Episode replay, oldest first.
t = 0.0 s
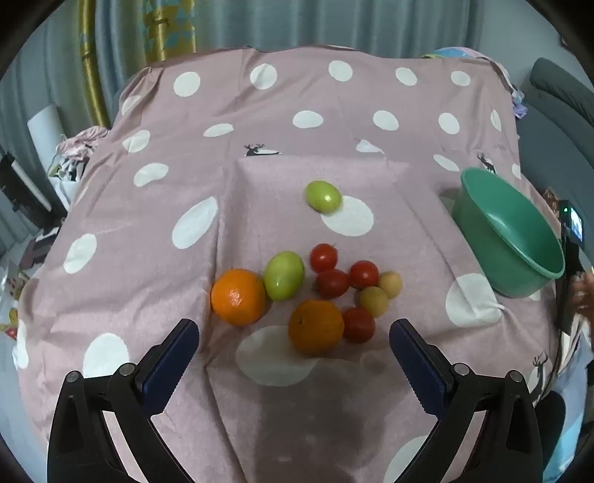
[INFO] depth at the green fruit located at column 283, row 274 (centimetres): 19.0
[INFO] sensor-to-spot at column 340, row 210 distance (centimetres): 28.4
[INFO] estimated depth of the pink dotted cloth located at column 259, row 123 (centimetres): 45.6
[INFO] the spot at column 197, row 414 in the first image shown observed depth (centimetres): 12.0
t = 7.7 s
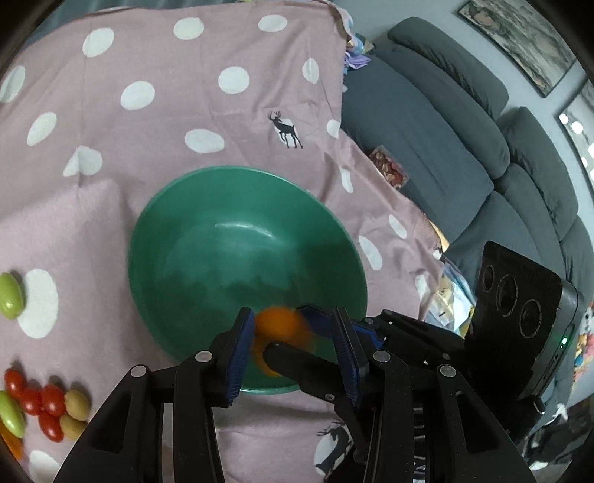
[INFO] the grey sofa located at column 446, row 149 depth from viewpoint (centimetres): 56.0
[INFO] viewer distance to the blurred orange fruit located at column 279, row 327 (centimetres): 12.3
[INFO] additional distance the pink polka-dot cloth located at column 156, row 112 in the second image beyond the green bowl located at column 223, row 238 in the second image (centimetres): 4.1
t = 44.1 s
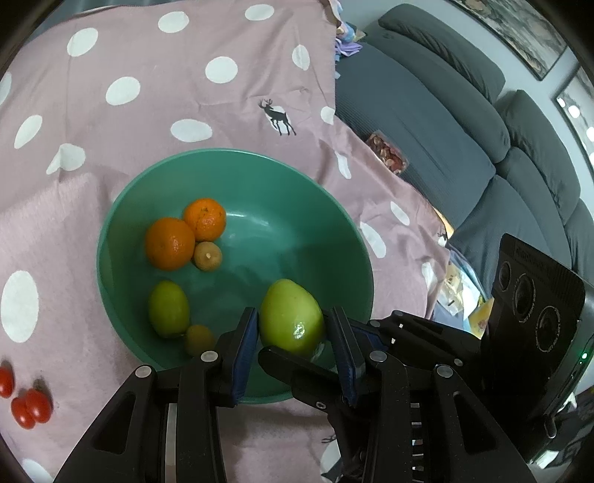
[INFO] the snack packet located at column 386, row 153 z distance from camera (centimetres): 50.6
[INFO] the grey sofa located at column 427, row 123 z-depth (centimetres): 52.1
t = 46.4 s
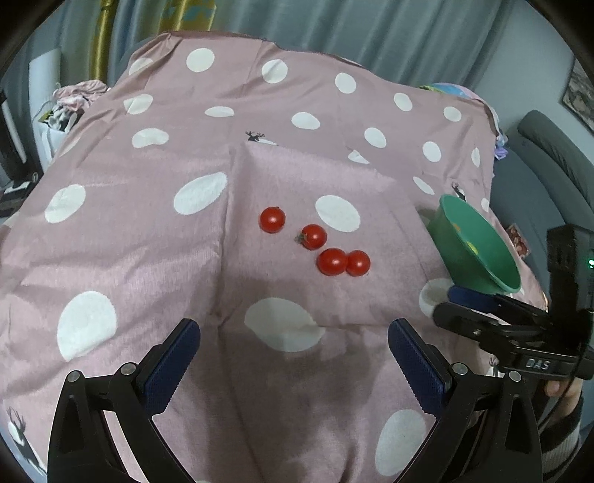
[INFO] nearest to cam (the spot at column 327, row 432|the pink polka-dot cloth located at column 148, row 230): spot at column 327, row 432
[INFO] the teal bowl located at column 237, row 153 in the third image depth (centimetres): 19.5
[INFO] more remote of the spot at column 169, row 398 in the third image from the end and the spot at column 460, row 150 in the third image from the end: spot at column 460, row 150 in the third image from the end
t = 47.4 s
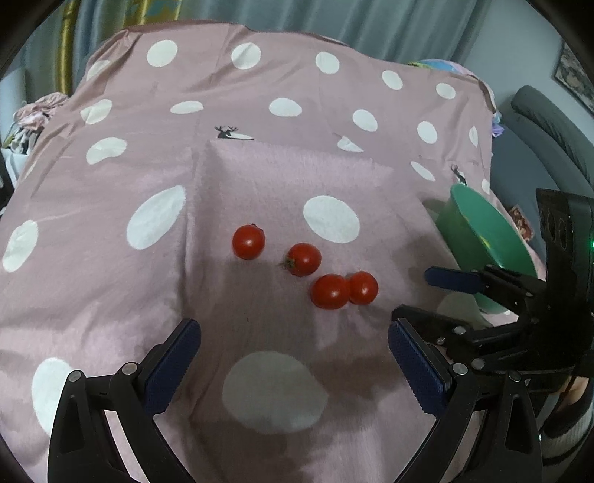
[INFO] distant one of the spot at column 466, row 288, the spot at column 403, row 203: spot at column 403, row 203
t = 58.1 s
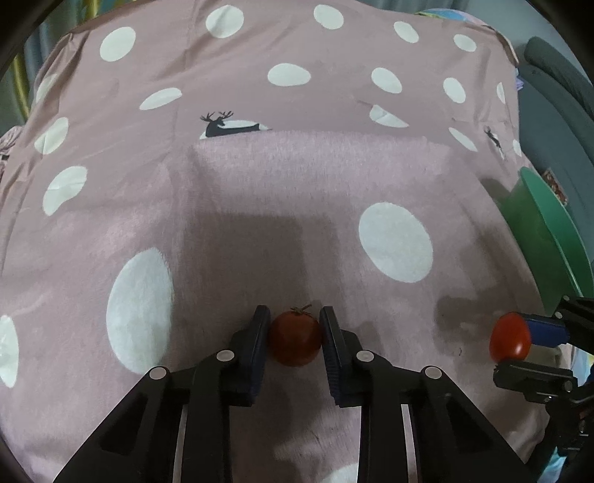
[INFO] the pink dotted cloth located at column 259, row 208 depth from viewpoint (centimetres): 15.5
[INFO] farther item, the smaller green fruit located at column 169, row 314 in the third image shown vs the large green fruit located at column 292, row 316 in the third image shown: smaller green fruit
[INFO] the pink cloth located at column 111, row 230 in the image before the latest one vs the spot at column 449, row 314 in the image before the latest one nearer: pink cloth located at column 111, row 230 in the image before the latest one
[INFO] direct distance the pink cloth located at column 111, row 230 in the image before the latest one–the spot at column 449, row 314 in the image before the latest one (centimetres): 34.4
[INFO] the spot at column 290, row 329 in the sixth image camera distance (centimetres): 10.3
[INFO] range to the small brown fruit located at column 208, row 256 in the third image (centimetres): 18.9
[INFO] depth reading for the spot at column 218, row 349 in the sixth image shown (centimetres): 9.6
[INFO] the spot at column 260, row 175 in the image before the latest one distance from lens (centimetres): 25.4
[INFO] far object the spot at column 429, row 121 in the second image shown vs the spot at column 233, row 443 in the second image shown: spot at column 429, row 121 in the second image shown
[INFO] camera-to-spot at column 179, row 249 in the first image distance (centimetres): 22.8
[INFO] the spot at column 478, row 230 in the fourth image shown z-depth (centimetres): 34.3
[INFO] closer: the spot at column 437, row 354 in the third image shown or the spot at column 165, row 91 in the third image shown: spot at column 437, row 354 in the third image shown
